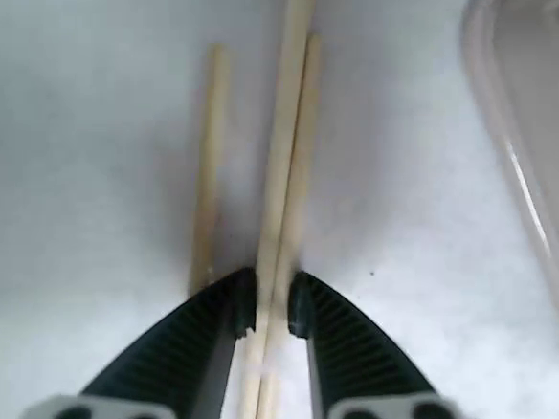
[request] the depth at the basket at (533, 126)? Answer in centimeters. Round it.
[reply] 10 cm
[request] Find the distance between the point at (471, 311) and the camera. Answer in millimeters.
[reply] 124 mm
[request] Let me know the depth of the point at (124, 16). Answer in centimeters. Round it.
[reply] 10 cm
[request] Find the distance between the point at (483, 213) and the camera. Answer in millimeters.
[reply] 116 mm
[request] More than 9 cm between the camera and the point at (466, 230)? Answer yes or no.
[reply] Yes
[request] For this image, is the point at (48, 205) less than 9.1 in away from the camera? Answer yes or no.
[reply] Yes
